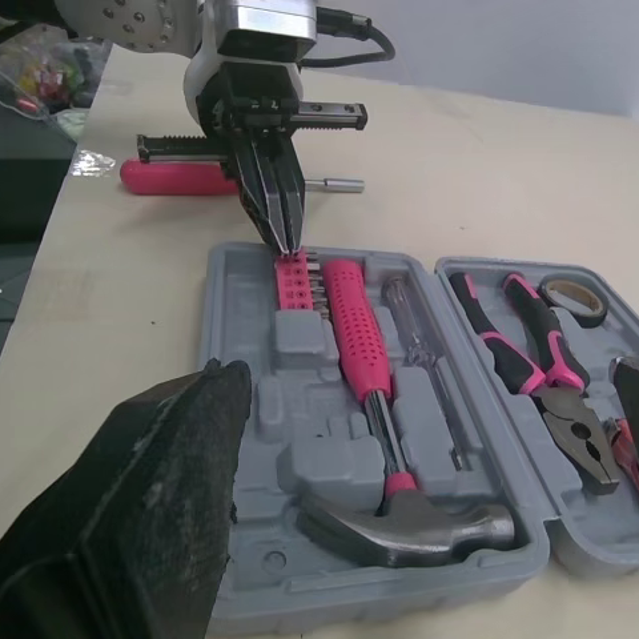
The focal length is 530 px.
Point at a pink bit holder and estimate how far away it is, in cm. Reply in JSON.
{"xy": [292, 284], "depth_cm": 26.6}
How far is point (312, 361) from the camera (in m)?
0.233
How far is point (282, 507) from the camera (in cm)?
17.9
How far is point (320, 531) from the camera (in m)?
0.173
